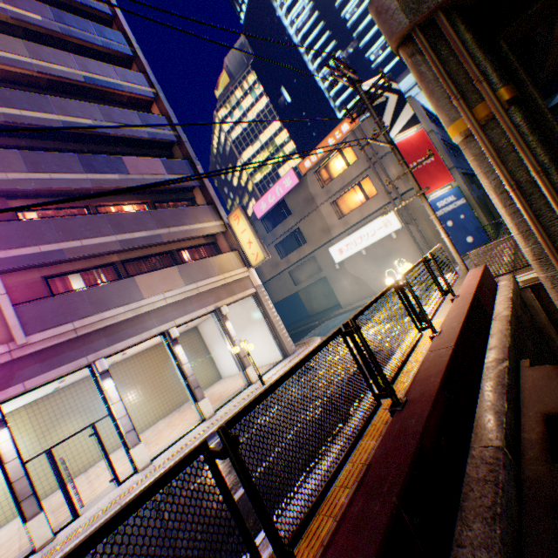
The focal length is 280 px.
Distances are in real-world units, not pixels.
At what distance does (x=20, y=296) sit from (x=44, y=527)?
7.52 m

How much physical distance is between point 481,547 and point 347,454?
4.17ft

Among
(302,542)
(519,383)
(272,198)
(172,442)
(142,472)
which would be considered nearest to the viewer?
(302,542)

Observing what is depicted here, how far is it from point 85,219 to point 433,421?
44.9 ft

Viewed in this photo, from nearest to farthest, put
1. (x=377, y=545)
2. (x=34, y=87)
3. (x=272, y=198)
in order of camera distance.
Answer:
(x=377, y=545), (x=34, y=87), (x=272, y=198)

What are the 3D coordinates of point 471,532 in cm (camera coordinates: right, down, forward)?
(179, 236, 260)

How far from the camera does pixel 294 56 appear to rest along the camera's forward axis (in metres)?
50.3

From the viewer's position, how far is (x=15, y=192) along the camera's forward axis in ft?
37.2

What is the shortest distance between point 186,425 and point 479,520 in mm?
12666

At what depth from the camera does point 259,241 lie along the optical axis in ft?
50.4

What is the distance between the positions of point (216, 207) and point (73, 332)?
984cm

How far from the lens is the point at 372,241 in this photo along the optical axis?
21453mm

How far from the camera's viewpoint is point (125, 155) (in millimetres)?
15961

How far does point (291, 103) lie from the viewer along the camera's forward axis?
53.0m

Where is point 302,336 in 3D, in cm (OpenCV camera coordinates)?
(188, 464, 2267)

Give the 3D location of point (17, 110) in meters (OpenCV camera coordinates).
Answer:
(-10.98, -7.07, 11.70)

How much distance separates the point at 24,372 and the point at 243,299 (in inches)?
411

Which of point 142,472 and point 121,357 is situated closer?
point 142,472

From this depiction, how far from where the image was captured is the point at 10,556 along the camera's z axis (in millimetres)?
8383

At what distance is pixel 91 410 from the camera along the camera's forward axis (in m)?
15.4

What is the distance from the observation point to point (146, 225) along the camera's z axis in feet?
43.9

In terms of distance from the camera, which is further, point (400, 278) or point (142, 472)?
point (142, 472)
